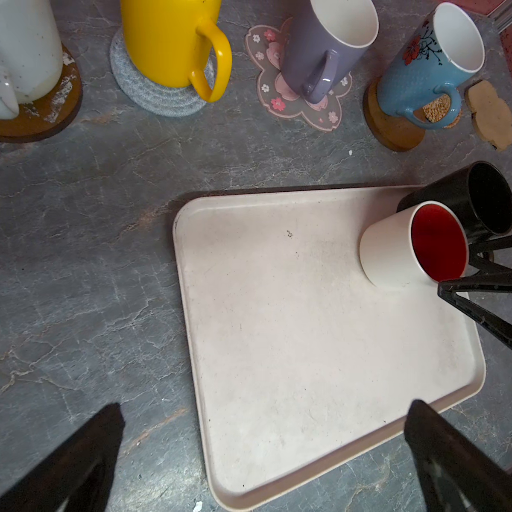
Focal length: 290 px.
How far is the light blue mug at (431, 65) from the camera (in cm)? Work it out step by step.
Physical size ≈ 7.8 cm
Edge pixels: (402, 48), (460, 83)
Size in pixels = √((460 − 402)² + (83 − 48)²) = 68 px
Distance from the camera = focal length × physical size / size in pixels = 290 × 7.8 / 68 = 33.3 cm
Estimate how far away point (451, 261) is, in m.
0.323
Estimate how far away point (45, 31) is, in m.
0.207
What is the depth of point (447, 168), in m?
0.459
